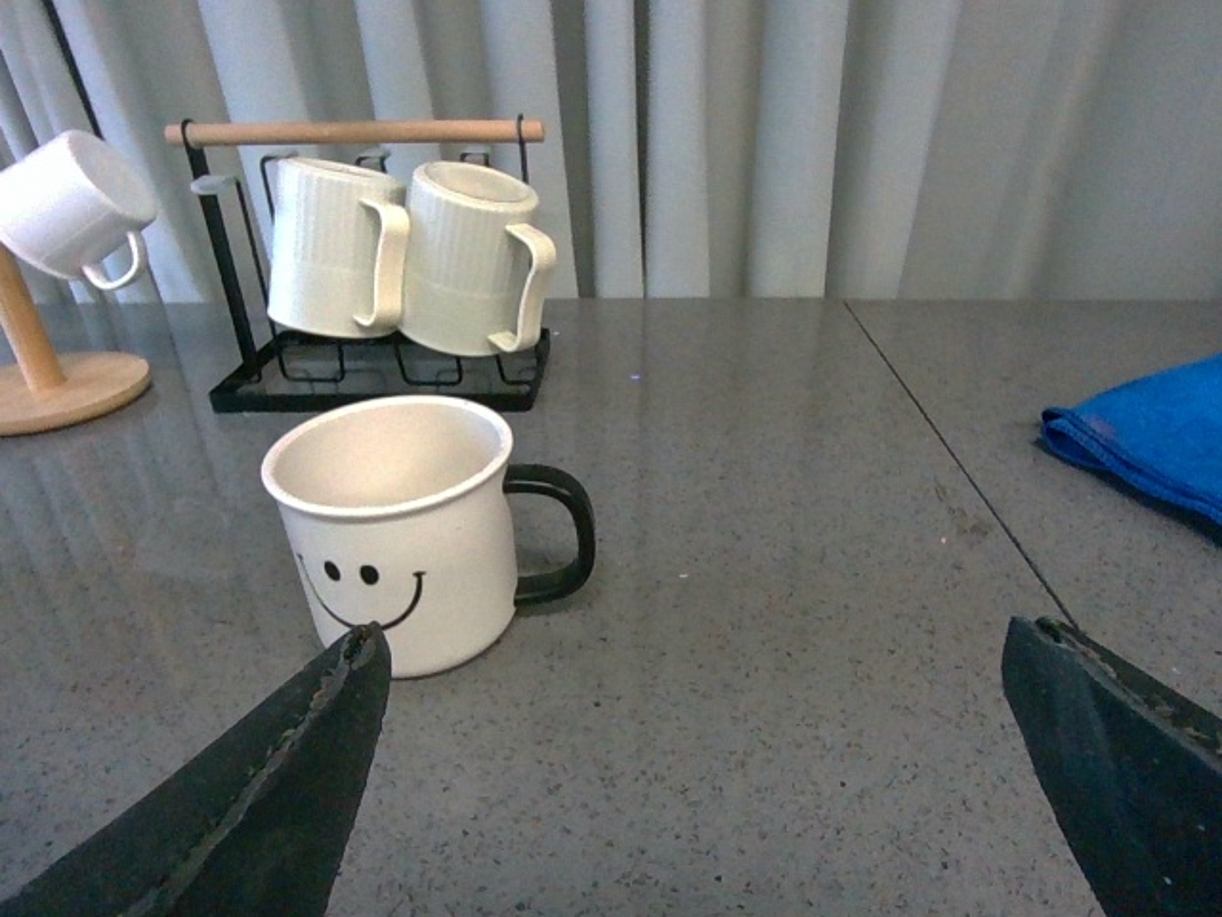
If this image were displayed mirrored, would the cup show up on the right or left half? right
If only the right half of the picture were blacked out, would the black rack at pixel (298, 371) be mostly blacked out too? no
